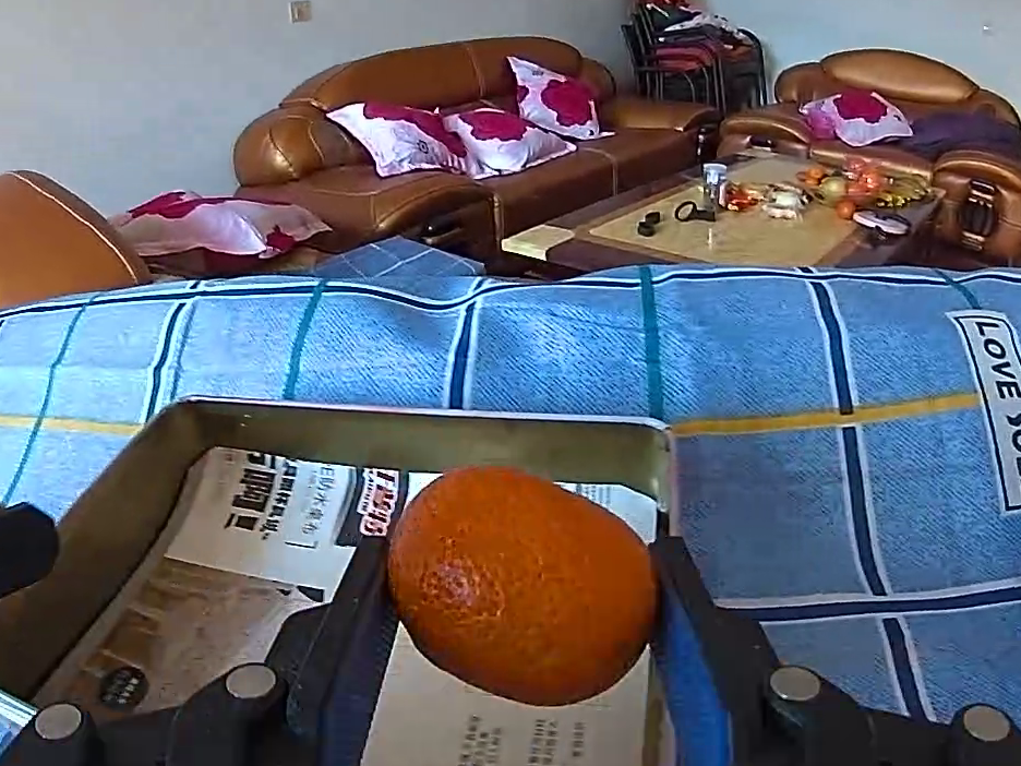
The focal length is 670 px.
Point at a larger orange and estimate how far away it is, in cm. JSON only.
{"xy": [523, 585], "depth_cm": 9.6}
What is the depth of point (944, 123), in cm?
258.2
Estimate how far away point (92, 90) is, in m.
1.835
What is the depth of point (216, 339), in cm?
30.4
